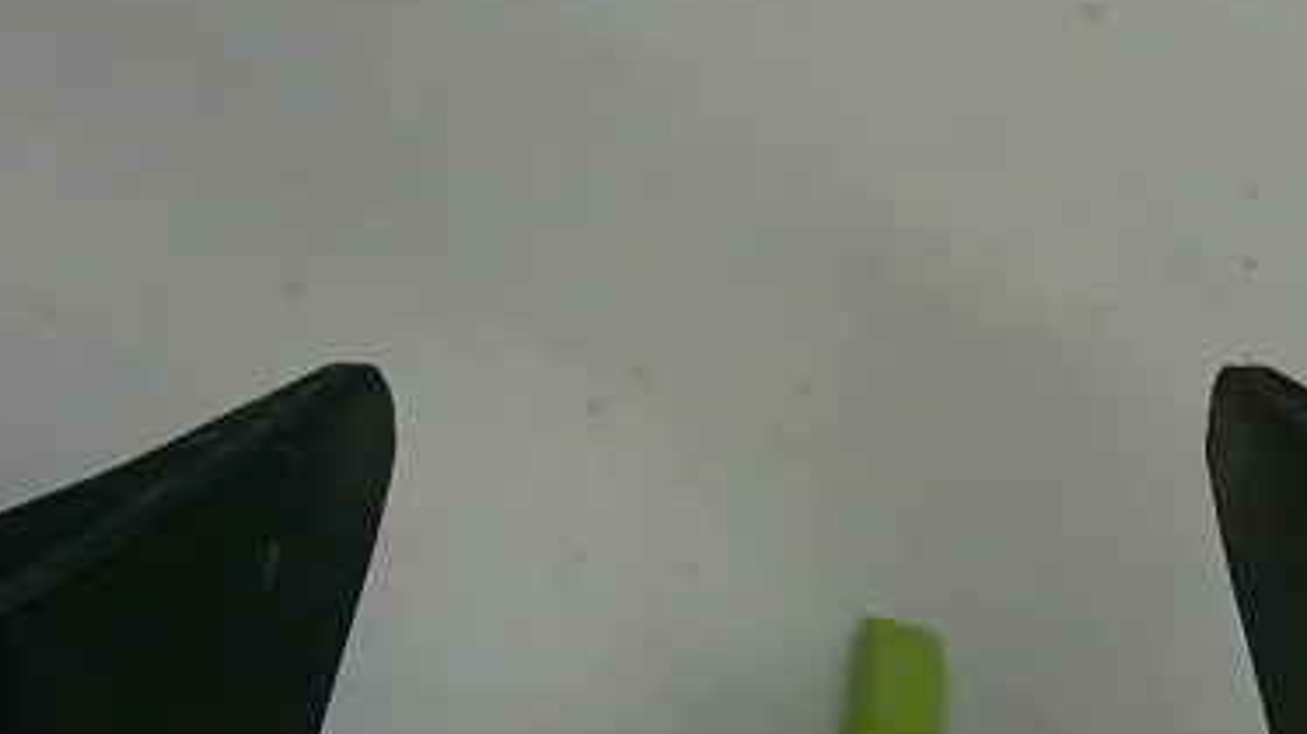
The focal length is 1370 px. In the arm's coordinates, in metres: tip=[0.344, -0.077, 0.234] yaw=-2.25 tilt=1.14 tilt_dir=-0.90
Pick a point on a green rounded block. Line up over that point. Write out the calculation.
Green rounded block: at (896, 683)
Where the gripper would land: (421, 534)
Offset right in the picture ≈ 0.139 m
Offset up in the picture ≈ -0.040 m
Picture right, in the arm's axes = (cos(yaw), sin(yaw)) = (cos(-2.25), sin(-2.25)) = (-0.628, -0.778)
Picture up, in the arm's axes = (-sin(yaw), cos(yaw)) = (0.778, -0.628)
Move = offset right × picture right + offset up × picture up = 0.139 × (-0.628, -0.778) + (-0.040) × (0.778, -0.628) = (-0.118, -0.083) m
New position = tip + move = (0.344, -0.077) + (-0.118, -0.083) = (0.226, -0.160) m
Length of the move = √((-0.118)² + (-0.083)²) = 0.144 m
Lined up already (within 0.02 m)? 0.144 ≥ 0.02, so no
